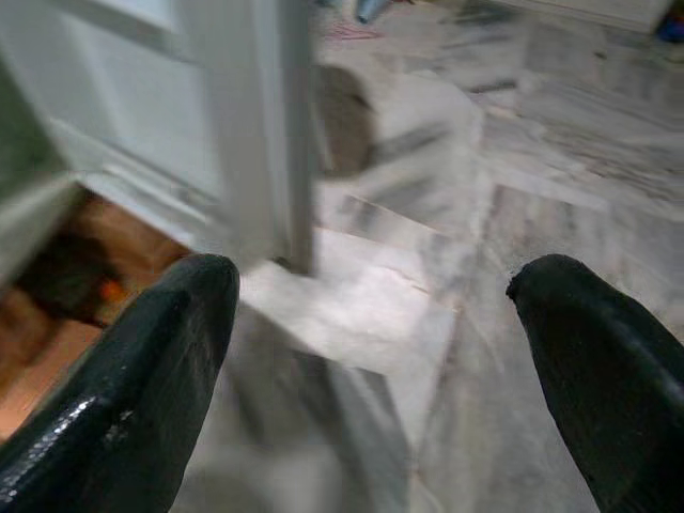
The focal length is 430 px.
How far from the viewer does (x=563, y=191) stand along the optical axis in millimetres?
1202

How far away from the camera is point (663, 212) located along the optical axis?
1188mm

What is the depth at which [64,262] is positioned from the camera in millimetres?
902

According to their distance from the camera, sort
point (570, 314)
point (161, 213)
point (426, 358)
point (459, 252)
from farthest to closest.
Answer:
point (459, 252), point (426, 358), point (161, 213), point (570, 314)

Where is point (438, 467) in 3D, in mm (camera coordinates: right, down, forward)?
(170, 375, 760)

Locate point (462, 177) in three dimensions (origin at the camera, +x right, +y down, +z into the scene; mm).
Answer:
(333, -204, 1201)

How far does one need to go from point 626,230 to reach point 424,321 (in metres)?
0.64

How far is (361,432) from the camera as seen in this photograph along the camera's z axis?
0.79 meters

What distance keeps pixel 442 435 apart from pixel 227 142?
2.065 feet

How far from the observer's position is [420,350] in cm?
88.2

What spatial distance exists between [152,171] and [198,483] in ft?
1.68

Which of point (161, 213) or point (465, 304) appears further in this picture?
point (465, 304)

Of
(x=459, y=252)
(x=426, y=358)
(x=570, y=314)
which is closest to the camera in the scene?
(x=570, y=314)

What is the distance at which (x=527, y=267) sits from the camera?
102 millimetres

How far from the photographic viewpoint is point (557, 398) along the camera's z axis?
3.48 inches

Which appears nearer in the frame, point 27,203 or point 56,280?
point 27,203

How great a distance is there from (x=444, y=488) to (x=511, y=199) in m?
0.74

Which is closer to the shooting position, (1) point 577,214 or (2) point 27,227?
(2) point 27,227

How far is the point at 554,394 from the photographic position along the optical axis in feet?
0.29

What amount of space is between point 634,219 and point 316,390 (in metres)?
0.96

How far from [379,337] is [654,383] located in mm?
844

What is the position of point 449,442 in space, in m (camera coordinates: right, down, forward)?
(0.195, 0.343, 0.785)

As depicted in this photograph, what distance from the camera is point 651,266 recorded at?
106.0 cm
